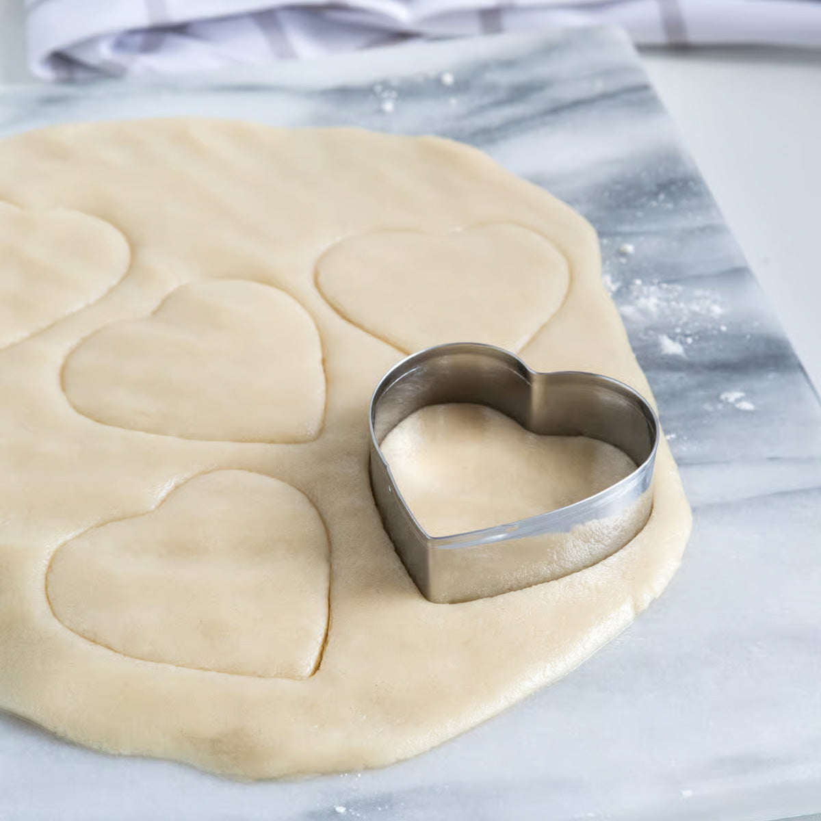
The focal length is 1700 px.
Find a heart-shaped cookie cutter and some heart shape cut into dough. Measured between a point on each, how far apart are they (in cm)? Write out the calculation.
Heart-shaped cookie cutter: at (534, 414), depth ~ 45.2 cm
Heart shape cut into dough: at (204, 579), depth ~ 41.9 cm
Offset in the image plane ~ 9.3 cm
Depth offset = 45.2 - 41.9 = 3.3 cm
Straight-line distance = sqrt(offset in the image plane**2 + depth offset**2) = sqrt(9.3**2 + 3.3**2) = 9.9 cm
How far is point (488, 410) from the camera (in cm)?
46.2
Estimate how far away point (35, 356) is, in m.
0.471
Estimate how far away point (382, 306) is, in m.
0.493
